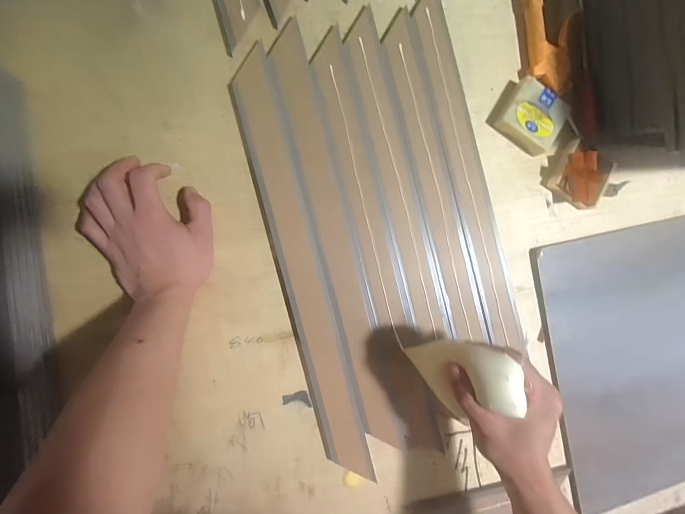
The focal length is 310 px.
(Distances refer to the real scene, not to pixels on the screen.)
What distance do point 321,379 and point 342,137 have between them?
28.2 cm

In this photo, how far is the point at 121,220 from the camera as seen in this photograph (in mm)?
295

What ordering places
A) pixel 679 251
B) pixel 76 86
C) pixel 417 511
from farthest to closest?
pixel 679 251 > pixel 417 511 > pixel 76 86

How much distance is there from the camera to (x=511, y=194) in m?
0.40

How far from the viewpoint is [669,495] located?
1.471 feet

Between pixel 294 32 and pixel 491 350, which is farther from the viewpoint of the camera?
pixel 294 32

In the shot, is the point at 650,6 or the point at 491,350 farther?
the point at 650,6

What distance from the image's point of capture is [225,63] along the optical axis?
0.35m

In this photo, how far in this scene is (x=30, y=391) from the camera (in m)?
0.30

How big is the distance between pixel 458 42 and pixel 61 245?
1.702 feet

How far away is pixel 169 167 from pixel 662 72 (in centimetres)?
55.7

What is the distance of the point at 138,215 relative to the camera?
29.7 cm

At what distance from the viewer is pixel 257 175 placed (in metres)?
0.35

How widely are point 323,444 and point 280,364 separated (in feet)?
0.36

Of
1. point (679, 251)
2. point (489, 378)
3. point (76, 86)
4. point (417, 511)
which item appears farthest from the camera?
point (679, 251)

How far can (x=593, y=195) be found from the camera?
406mm

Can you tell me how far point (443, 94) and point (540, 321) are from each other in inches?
12.50

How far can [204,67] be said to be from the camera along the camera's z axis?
0.35 m

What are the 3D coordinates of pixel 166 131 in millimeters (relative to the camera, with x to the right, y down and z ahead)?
(-198, -141, 345)

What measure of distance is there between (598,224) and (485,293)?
18.8 centimetres

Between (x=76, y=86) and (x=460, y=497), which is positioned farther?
(x=460, y=497)

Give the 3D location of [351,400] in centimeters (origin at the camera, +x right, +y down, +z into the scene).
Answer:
(1.1, 16.9, 36.2)

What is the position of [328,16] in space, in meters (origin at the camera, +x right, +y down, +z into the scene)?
(-0.017, -0.288, 0.368)
